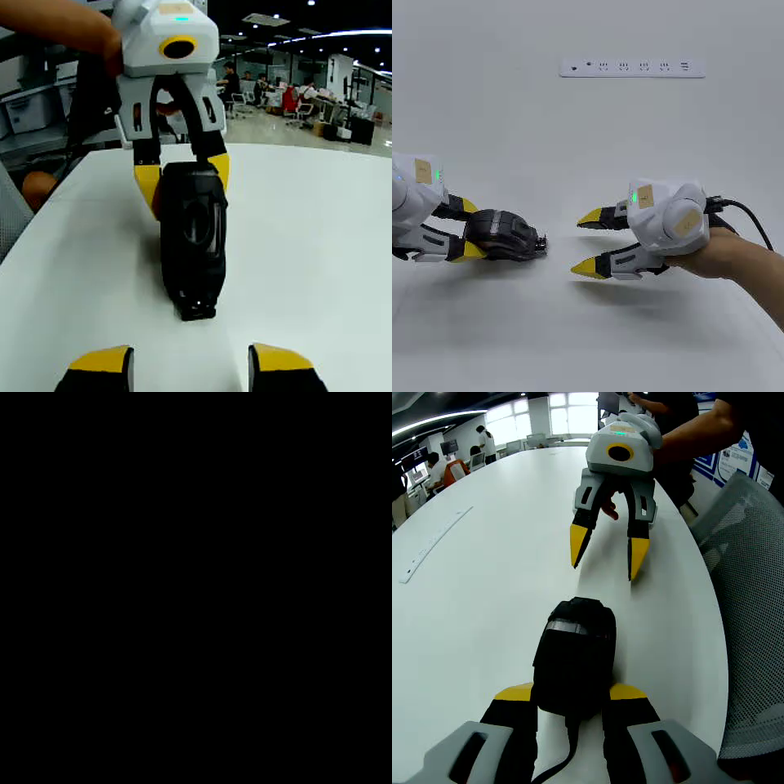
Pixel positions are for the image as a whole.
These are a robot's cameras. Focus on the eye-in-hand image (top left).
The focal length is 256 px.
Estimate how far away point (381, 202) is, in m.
0.34
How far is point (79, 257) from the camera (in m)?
0.23
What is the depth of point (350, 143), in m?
3.69
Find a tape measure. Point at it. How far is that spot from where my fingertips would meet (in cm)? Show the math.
Where the fingertips would meet: at (200, 343), depth: about 12.5 cm
Tape measure: at (194, 242), depth: about 16.3 cm
Ahead = object depth - fingertip depth = 16.3 - 12.5 = 3.8 cm
Right of the fingertips: about -0.3 cm
Down from the fingertips: about -5.1 cm
Total distance = sqrt(ahead^2 + right^2 + down^2) = sqrt(3.8^2 + (-0.3)^2 + (-5.1)^2) = 6.4 cm
